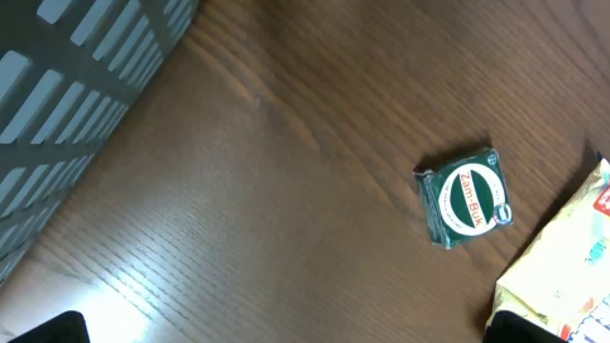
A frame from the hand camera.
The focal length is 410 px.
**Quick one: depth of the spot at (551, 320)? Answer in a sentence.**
The z-distance from the camera to the spot at (551, 320) is 34 cm.

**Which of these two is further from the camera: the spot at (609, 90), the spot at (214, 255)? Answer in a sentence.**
Measured from the camera, the farther of the spot at (609, 90) and the spot at (214, 255) is the spot at (609, 90).

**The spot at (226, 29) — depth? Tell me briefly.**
The spot at (226, 29) is at a depth of 31 cm.

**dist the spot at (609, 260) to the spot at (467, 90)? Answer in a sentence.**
The Euclidean distance from the spot at (609, 260) to the spot at (467, 90) measures 17 cm.

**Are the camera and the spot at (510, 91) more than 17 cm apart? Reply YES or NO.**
YES

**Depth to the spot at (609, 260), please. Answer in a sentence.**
The distance from the camera to the spot at (609, 260) is 32 cm.

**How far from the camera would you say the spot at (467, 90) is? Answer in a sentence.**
The z-distance from the camera to the spot at (467, 90) is 35 cm.

